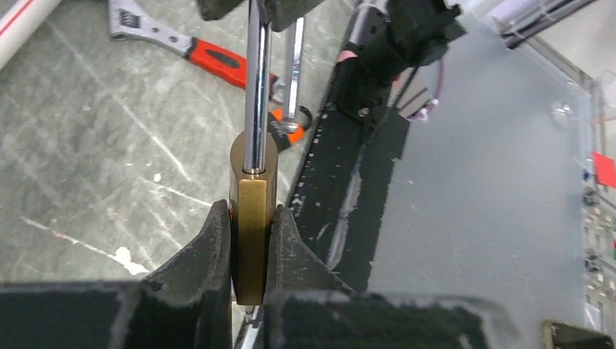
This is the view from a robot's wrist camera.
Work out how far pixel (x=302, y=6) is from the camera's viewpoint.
99 mm
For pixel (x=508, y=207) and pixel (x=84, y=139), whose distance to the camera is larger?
Pixel (x=508, y=207)
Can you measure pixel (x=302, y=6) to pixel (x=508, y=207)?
611 mm
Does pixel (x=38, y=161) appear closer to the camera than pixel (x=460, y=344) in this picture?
Nope
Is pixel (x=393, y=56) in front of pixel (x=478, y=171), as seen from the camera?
Yep
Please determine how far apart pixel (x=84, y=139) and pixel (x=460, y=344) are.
394 mm
